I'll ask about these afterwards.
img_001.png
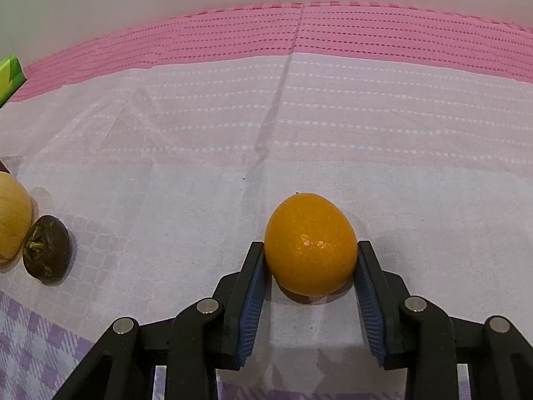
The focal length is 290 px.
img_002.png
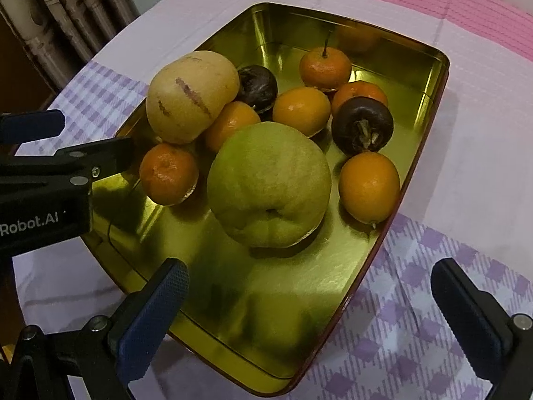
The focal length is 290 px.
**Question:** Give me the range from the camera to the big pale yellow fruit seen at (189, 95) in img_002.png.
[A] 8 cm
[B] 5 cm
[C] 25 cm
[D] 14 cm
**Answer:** D

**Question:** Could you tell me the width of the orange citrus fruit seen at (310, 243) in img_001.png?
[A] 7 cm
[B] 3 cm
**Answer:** B

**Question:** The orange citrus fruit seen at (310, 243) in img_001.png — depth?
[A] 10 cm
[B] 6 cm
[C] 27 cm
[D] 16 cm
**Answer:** A

